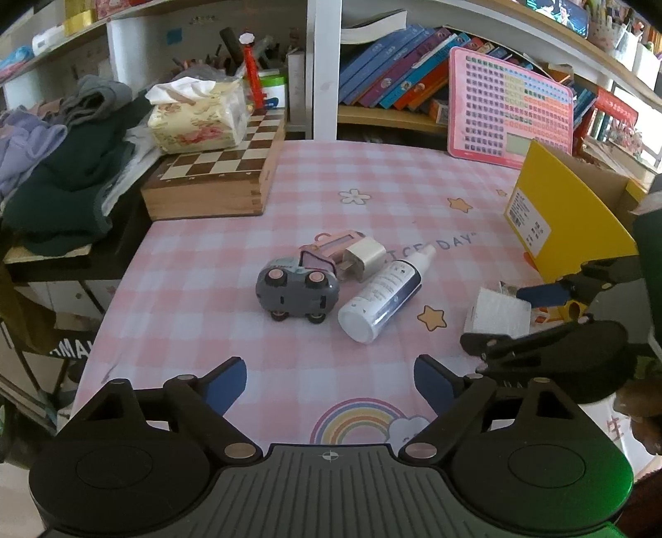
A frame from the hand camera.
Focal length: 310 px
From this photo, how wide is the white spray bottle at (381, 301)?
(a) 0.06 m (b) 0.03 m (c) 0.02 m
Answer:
(b)
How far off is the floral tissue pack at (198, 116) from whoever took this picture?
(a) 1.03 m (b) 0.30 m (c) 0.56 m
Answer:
(b)
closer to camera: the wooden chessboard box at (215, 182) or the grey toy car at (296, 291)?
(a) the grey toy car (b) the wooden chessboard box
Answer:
(a)
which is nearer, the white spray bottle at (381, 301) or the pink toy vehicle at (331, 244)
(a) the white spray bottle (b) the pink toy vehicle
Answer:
(a)
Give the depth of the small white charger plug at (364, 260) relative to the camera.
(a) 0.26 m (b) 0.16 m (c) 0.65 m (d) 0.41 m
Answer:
(a)
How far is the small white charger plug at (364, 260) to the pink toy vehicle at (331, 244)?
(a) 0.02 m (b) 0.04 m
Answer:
(b)
